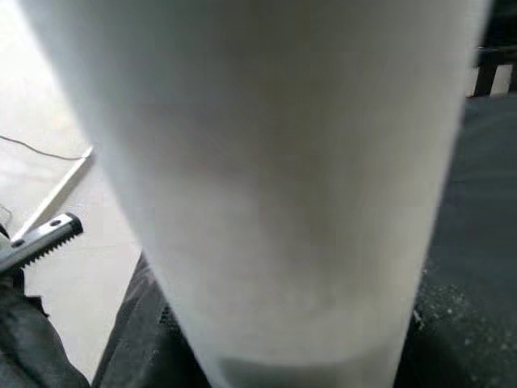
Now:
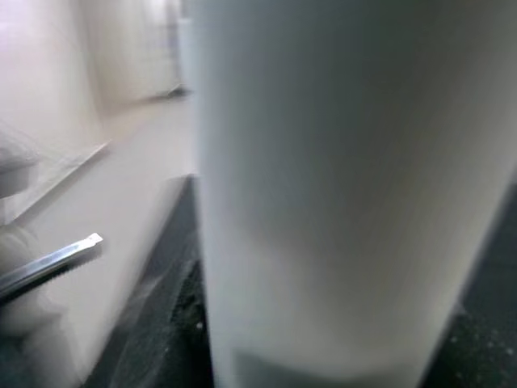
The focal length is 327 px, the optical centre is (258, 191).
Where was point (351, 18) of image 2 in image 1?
out of view
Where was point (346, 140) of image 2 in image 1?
out of view
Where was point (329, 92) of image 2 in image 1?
out of view
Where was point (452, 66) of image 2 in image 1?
out of view
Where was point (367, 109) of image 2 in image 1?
out of view
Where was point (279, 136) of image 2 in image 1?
out of view
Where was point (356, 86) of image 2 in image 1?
out of view
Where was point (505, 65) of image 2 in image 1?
out of view
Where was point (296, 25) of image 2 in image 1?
out of view
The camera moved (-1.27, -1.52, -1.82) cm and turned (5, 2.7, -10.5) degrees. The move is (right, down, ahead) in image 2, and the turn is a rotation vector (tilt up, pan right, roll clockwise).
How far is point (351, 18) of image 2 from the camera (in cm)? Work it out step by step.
Match in image 1: out of view, so can't triangulate
Depth ≈ 3.7 cm
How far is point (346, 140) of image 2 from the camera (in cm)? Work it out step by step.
Match in image 1: out of view, so can't triangulate
Depth ≈ 4.3 cm
